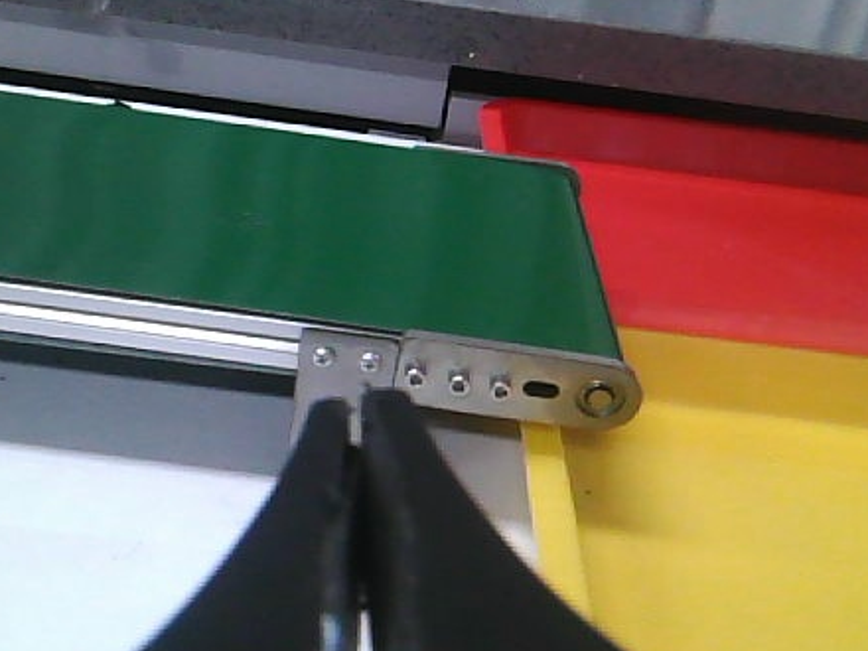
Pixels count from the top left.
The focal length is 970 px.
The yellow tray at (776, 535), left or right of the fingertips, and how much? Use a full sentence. The off-center distance of the yellow tray at (776, 535) from the gripper centerline is 14.9 cm to the right.
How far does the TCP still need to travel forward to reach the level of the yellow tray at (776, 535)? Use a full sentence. The along-axis distance from the fingertips to the yellow tray at (776, 535) works out to 19.3 cm.
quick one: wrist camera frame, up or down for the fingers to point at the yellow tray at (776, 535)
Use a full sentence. To face the yellow tray at (776, 535) head-on, the arm should shift in its camera frame down.
